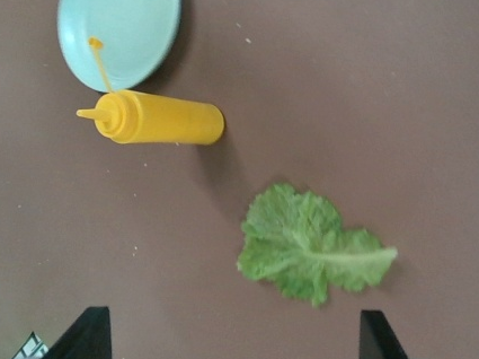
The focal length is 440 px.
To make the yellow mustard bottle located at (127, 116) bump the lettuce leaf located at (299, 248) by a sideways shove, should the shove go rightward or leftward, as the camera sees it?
rightward
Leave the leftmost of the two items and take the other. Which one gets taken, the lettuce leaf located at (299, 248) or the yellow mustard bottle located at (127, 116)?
the lettuce leaf
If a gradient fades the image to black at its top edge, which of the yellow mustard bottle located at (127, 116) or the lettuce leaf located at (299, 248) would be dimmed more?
the yellow mustard bottle
